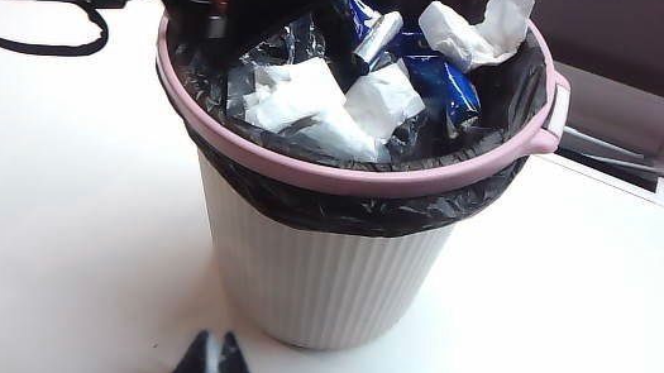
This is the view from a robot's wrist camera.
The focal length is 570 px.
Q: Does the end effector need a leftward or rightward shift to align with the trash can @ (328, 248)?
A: For the trash can @ (328, 248), it's right.
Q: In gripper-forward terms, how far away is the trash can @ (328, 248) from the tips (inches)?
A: 7.8in or so.
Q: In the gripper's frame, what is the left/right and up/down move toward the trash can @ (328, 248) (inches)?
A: You'd move 1.7in right and 6.9in down.
